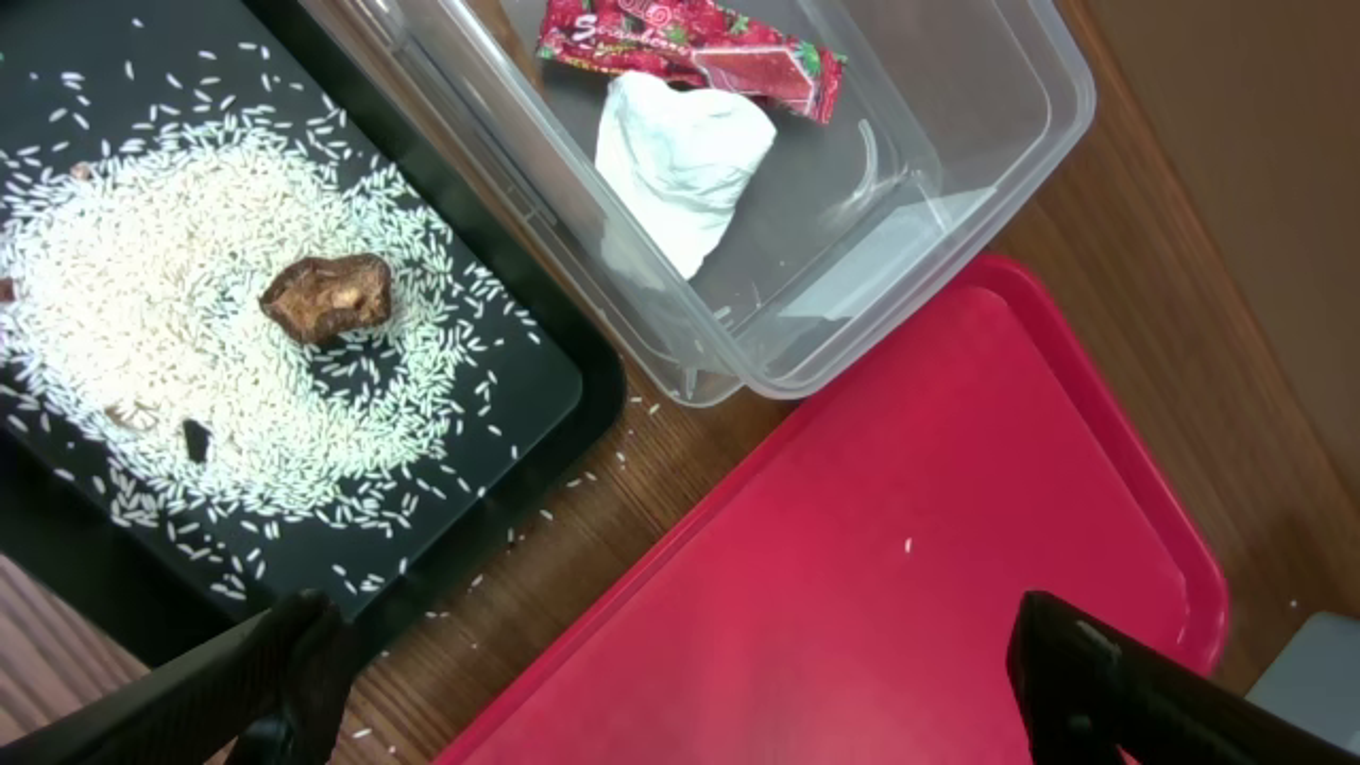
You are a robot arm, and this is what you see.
I'd like to know the width of the brown scrap. I need it in cm. Leave out the unit.
=> 3.1
I need the length of the brown scrap. I need it in cm. Leave out the unit.
=> 4.5
From the camera's point of view, is the brown scrap or the red wrapper farther away?
=> red wrapper
How far is it from the black tray at (x=513, y=383) over to the red wrapper at (x=691, y=49)? I need it in cm. Leave out the unit.
=> 16.4
